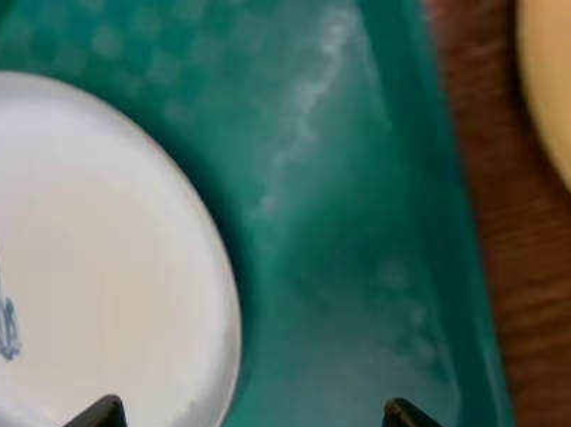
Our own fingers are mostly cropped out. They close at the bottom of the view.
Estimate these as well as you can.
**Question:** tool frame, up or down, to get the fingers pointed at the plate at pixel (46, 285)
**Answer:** down

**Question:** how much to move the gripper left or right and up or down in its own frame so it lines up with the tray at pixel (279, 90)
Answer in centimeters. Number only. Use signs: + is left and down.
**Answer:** (-0.9, -5.6)

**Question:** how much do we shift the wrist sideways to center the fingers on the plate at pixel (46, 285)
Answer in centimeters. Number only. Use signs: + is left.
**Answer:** +9.4

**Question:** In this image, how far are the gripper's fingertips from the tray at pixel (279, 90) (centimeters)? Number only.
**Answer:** 11.7

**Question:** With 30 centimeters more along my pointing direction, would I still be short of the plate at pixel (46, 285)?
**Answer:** no

